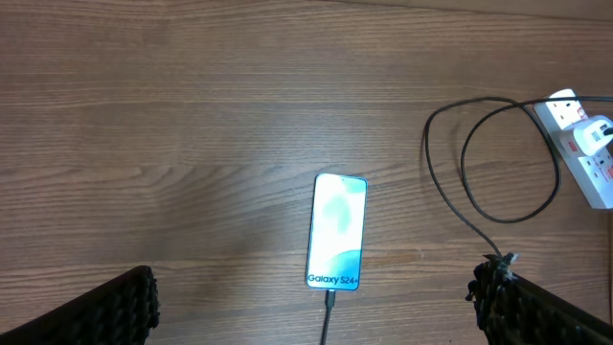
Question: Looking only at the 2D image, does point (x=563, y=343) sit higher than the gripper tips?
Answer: no

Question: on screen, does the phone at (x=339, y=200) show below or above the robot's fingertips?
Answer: above

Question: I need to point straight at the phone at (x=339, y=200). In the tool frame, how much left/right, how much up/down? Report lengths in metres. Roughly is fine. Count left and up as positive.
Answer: -0.05, -0.16

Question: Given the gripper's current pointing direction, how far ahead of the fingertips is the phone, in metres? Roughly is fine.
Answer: 0.31

